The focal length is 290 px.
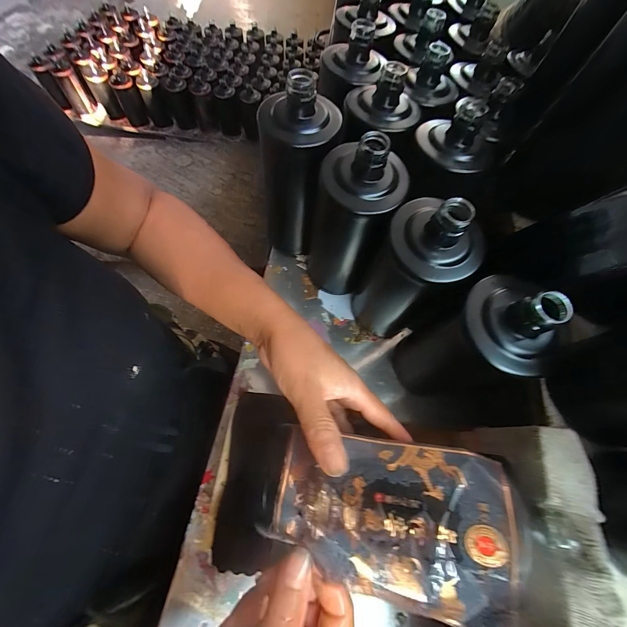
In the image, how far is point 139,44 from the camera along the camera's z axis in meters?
1.16

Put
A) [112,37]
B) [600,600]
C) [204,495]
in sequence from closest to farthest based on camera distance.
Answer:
[600,600]
[204,495]
[112,37]

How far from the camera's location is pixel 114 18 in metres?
1.18

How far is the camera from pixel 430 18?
343mm

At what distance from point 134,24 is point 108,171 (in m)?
1.50

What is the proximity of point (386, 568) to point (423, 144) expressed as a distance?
329mm

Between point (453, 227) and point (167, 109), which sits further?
point (167, 109)

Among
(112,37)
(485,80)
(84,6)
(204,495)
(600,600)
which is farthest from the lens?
(84,6)

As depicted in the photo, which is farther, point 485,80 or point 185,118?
point 185,118

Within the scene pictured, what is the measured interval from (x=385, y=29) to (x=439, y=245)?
1.088 feet

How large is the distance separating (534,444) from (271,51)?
1.49m

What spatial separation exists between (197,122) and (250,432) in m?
1.31

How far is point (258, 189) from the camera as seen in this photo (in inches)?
42.45

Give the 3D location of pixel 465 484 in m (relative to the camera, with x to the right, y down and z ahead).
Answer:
(0.091, 0.103, 0.176)

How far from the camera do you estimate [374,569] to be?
164 mm

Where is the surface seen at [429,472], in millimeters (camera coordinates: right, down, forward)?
(73, 101, 186)

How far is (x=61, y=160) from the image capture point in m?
0.19

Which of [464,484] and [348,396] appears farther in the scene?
[348,396]

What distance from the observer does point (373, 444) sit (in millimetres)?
206

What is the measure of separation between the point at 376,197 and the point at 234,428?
9.57 inches

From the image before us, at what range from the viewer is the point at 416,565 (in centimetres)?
16.4

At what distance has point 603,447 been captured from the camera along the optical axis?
21.7 cm

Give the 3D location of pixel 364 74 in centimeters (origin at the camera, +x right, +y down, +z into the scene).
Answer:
(5.5, -25.9, 31.8)
